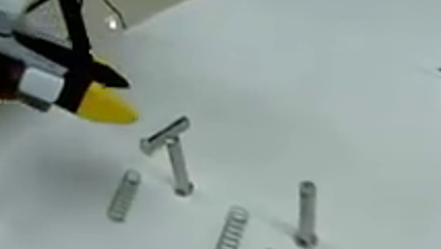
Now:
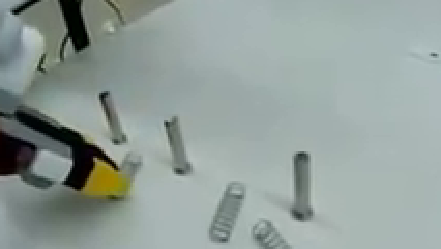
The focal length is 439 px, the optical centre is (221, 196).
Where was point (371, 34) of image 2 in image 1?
[378, 45]
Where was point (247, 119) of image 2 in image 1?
[250, 136]
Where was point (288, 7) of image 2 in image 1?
[294, 14]
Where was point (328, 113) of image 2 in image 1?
[333, 131]
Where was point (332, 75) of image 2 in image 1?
[338, 90]
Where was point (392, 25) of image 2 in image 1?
[399, 37]
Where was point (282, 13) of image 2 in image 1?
[287, 20]
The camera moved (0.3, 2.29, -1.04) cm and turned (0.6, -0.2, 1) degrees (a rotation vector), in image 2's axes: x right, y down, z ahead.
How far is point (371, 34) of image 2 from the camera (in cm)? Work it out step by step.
In image 1: (378, 45)
Lens distortion: too large to triangulate
Depth by eye ~ 56.4 cm
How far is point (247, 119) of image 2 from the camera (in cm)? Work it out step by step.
In image 1: (250, 136)
Lens distortion: small
With the camera's turn undone = (250, 136) rotated by (-0.6, 0.2, -1) degrees = (250, 140)
Shift in y = 140 - 119 = 21 px
Pixels from centre = 140 - 196 = -56 px
Depth = (focal length * move down - pixels from centre * move ahead) / shift = (439 * 2.29 - (-56) * (-1.04)) / 21 = (1005.31 - 58.24) / 21 = 947.07 / 21 = 45.1 cm
